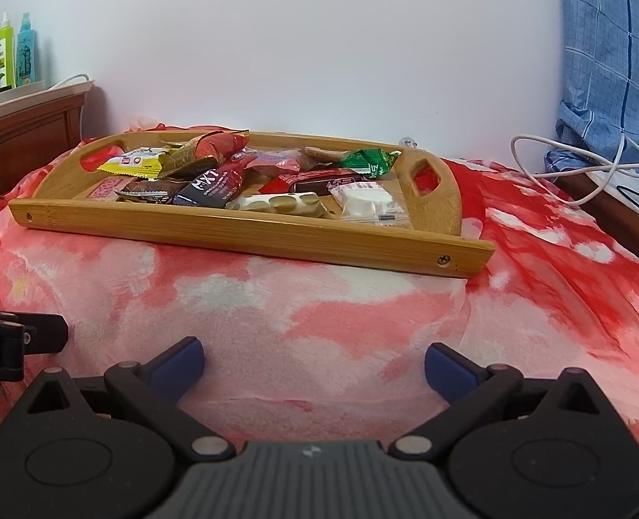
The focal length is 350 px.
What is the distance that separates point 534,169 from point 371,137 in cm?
33.6

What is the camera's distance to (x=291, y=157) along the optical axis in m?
0.281

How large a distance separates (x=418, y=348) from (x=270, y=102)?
0.556m

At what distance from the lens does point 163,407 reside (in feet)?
0.220

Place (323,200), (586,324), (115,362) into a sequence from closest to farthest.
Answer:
(115,362), (586,324), (323,200)

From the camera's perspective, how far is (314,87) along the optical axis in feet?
1.860

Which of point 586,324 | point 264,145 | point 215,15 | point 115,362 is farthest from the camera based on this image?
point 215,15

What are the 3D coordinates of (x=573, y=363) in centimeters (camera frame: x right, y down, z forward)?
(13.9, 5.6, 14.7)

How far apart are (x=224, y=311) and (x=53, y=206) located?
16.9cm

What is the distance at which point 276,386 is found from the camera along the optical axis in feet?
0.440

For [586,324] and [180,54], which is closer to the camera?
[586,324]

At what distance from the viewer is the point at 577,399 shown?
68mm

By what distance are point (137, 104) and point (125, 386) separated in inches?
27.22

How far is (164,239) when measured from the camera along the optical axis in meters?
0.209

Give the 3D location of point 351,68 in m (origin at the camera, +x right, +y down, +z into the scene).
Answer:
(0.056, -0.334, 0.545)

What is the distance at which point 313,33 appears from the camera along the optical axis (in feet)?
1.684

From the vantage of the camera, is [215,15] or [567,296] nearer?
[567,296]

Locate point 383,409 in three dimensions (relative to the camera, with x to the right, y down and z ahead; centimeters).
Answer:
(2.6, 6.0, 12.8)

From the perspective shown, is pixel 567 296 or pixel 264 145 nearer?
pixel 567 296

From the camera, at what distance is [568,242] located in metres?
0.282

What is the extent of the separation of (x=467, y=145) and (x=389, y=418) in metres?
0.608

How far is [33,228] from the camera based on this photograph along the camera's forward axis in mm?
222

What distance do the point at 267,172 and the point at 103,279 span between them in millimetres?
154
